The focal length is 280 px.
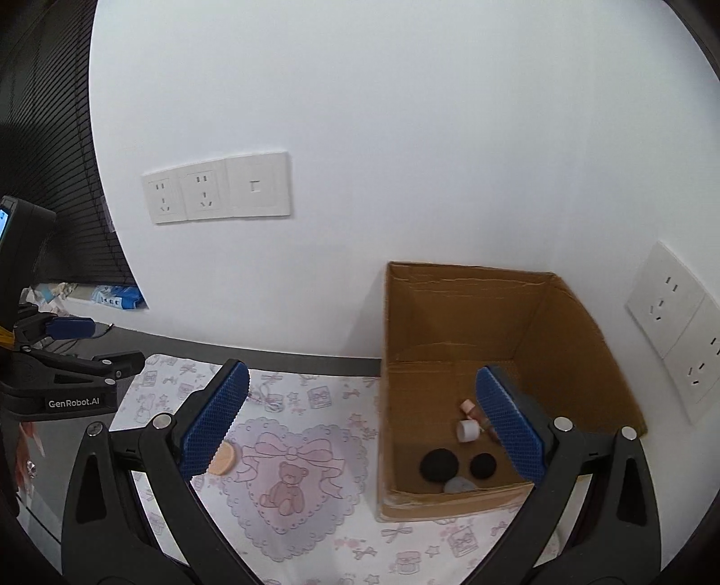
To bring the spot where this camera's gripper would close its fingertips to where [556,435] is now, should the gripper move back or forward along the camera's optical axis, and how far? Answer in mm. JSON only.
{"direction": "back", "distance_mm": 73}

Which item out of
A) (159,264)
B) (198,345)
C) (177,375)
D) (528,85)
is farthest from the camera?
(198,345)

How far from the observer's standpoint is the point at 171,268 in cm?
41.8

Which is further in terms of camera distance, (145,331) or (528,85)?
(145,331)

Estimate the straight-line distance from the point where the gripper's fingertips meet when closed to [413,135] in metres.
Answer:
0.268

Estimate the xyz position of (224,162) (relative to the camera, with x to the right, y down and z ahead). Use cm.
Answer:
(-17.3, -16.3, 30.4)

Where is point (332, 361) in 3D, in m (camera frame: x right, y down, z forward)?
(-0.047, 0.138, 0.510)

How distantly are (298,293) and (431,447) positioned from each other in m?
0.317

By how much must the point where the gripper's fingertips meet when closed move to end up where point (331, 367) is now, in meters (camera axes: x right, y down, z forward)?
(-0.049, 0.111, 0.369)

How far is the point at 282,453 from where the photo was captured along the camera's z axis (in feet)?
1.185

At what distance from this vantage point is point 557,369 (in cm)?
32.4

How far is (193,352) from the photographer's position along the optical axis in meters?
0.512

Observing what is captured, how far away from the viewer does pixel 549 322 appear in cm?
36.0

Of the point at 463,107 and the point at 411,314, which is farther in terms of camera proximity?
the point at 411,314

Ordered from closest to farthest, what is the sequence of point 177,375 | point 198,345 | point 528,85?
point 528,85 < point 177,375 < point 198,345

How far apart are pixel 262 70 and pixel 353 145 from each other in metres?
0.149

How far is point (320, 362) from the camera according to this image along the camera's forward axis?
19.93 inches

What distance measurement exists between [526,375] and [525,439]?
1.449ft

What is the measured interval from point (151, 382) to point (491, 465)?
0.644 metres

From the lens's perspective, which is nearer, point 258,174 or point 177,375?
point 258,174

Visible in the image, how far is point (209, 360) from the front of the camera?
1.640 feet

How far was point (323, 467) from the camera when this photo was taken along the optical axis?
346 millimetres

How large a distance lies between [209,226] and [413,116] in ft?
1.046

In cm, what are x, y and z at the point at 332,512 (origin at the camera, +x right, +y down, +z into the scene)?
(-3.5, 31.0, 29.0)

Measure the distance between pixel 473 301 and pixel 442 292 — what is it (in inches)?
2.12

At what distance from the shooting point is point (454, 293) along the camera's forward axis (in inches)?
15.45

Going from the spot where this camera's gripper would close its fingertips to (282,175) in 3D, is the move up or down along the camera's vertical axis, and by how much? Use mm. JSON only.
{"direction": "up", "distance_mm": 176}
